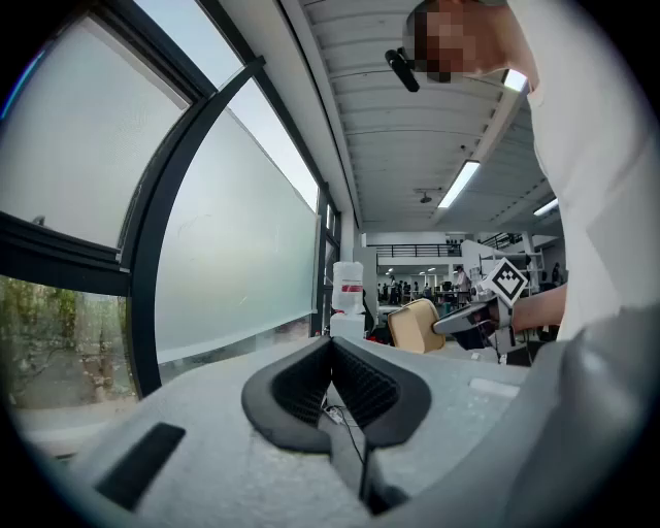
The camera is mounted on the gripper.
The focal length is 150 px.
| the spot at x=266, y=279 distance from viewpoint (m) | 1.05 |
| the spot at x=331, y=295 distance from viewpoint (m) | 2.45 |
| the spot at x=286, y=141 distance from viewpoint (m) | 1.21 |
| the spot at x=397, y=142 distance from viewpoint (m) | 1.59 |
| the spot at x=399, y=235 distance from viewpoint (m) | 6.86 |
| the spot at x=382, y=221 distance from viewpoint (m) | 3.88 |
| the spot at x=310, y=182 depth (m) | 1.83 |
